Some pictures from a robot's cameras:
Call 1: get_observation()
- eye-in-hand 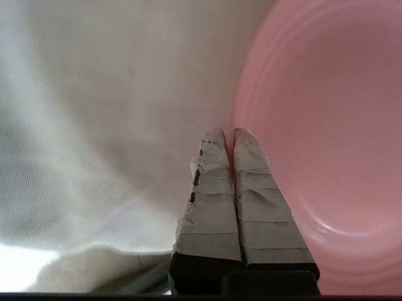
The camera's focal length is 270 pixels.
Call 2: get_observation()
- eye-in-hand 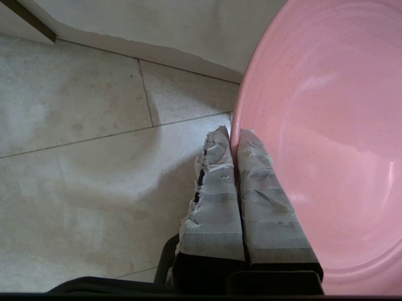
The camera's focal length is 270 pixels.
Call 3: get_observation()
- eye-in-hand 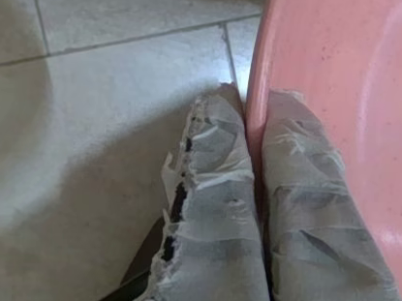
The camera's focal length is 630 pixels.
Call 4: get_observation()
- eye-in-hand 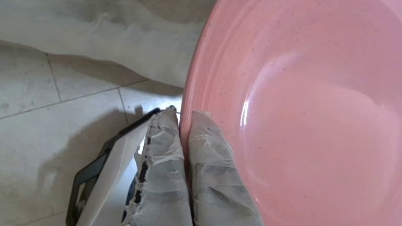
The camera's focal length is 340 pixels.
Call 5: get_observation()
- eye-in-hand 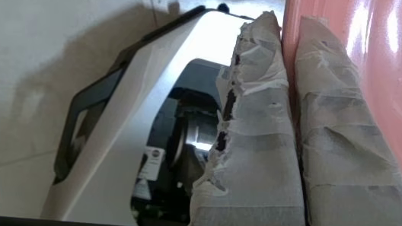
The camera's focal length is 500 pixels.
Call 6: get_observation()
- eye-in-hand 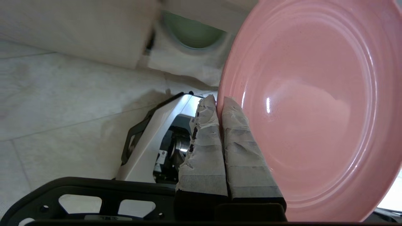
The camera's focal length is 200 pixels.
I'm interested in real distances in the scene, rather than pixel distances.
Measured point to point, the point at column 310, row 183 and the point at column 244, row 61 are 126mm apart.
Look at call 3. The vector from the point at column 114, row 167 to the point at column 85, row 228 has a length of 71mm.
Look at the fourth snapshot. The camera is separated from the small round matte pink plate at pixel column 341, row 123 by 184mm.
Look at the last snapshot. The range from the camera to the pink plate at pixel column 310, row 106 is 172mm.
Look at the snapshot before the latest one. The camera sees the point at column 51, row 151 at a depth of 1099mm.
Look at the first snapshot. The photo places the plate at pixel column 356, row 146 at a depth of 169mm.
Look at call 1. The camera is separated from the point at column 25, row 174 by 111mm.
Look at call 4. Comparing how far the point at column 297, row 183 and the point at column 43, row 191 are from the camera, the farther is the point at column 43, row 191.
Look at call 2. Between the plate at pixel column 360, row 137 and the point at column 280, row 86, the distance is 68mm.
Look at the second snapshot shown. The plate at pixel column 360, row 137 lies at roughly 169mm from the camera.
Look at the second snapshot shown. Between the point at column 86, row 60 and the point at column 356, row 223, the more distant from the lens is the point at column 86, row 60.
